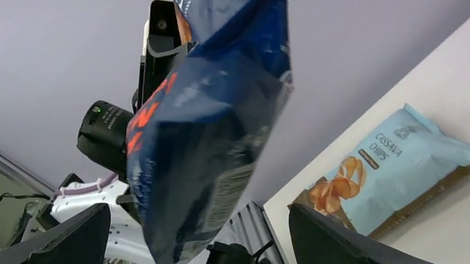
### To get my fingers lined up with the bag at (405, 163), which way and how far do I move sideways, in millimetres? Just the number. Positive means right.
276

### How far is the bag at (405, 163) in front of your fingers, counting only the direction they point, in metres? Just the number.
0.210

